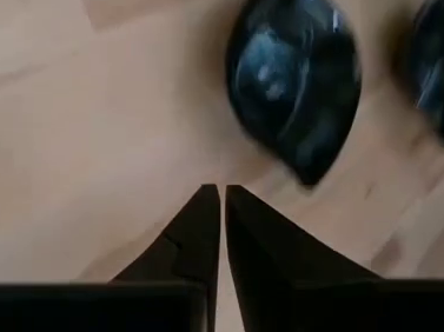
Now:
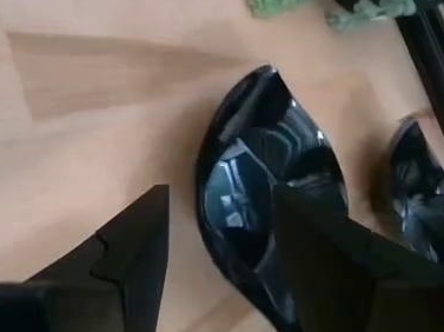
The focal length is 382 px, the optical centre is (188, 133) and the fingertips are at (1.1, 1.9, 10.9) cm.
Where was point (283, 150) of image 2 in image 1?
[300, 38]
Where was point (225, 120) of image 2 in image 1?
[249, 15]
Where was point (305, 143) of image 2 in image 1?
[318, 34]
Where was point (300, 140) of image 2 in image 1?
[313, 32]
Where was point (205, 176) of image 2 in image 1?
[235, 59]
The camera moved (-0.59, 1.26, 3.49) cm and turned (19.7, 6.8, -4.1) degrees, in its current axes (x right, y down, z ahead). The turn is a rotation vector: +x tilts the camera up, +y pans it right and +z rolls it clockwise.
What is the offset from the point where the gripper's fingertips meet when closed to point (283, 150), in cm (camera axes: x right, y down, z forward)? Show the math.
Match in image 1: (300, 38)
Lens distortion: small
With the camera's turn undone = (300, 38) rotated by (-19.7, -6.8, 4.1) degrees = (252, 178)
Shift in x = 252 - 283 = -31 px
Pixels from centre = 252 - 188 = 64 px
Depth = (focal length * move right - pixels from centre * move ahead) / shift = (382 * (-0.59) - 64 * 3.49) / (-31) = (-225.38 - 223.36) / (-31) = -448.74 / (-31) = 14.5 cm
Right of the camera = (x - centre x) * depth / focal length = (283 - 188) * 14.5 / 382 = 3.6 cm
Down from the camera = (y - centre y) * depth / focal length = (150 - 133) * 14.5 / 382 = 0.6 cm
Offset = (right, down, depth) - fingertips = (3.6, 0.6, 14.5) - (1.1, 1.9, 10.9) = (2.5, -1.3, 3.6) cm
Between the fingers? no
